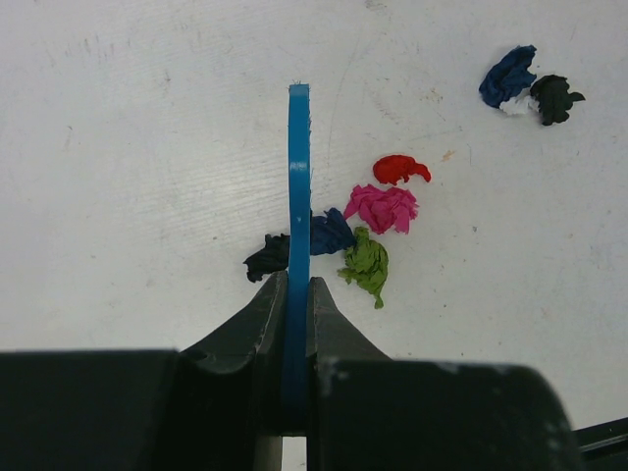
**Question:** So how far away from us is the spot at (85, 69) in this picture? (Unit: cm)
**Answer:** 33.3 centimetres, roughly.

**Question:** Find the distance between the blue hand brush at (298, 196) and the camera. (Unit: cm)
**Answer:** Depth: 14.0 centimetres.

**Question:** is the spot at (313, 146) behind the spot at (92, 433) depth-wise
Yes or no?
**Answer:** yes

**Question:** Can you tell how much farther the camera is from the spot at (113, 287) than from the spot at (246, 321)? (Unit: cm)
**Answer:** Around 25.5 centimetres, I think.

